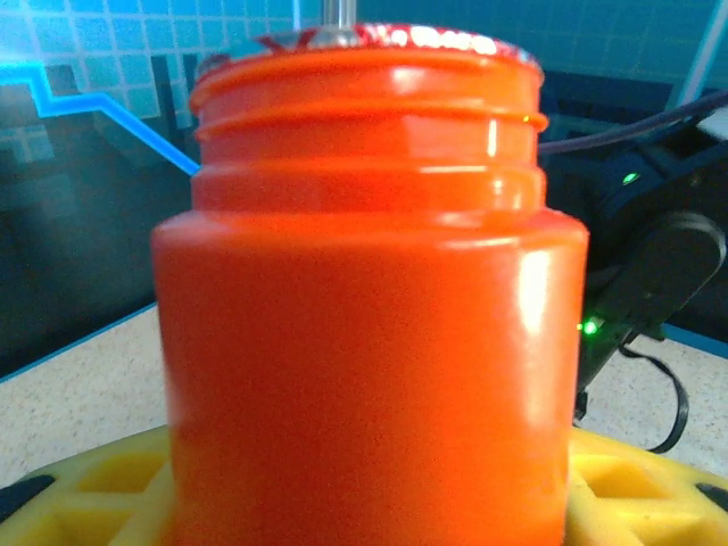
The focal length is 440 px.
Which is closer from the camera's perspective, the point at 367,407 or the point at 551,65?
the point at 367,407

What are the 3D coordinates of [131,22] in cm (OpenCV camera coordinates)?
(-25.4, -27.4, 47.9)

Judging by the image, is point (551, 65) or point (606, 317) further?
point (551, 65)

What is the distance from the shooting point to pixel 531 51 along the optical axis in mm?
584

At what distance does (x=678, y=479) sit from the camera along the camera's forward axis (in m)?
0.06

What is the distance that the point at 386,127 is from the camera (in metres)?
0.05

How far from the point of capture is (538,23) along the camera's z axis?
22.30 inches

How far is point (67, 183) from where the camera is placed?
47.8 cm

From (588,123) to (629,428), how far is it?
1.242 feet

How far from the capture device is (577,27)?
1.783 ft

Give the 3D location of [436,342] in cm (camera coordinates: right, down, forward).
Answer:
(0.7, 0.7, 4.5)

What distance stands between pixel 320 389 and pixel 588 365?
240mm

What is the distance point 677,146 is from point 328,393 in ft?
0.79

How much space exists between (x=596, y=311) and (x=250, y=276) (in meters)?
0.21

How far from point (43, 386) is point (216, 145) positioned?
20.89 inches

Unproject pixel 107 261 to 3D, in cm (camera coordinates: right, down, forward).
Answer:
(-31.7, -1.4, 54.3)

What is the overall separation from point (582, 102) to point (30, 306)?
709 mm

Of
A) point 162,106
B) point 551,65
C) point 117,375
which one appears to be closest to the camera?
point 117,375

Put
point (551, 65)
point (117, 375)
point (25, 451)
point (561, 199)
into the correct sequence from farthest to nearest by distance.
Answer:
point (561, 199)
point (551, 65)
point (117, 375)
point (25, 451)

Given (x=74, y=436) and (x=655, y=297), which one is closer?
(x=655, y=297)

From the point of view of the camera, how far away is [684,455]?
41.4cm

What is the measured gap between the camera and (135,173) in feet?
1.77

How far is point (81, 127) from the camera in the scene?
47.2 cm
